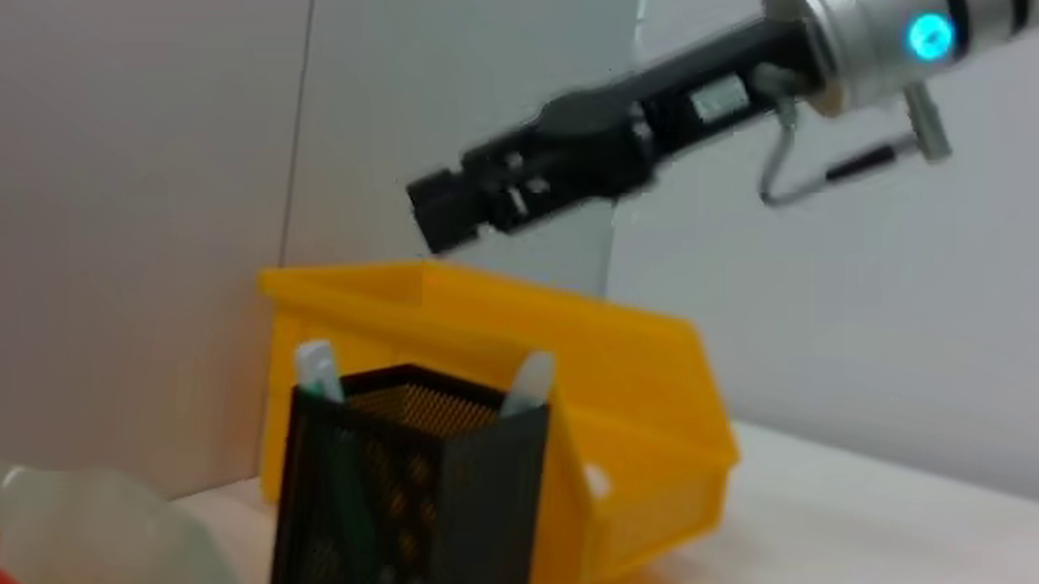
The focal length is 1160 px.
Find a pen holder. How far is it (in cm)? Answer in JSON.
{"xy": [409, 491], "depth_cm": 39.6}
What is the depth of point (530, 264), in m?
0.871
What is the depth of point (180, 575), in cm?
40.6
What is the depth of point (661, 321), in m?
0.606
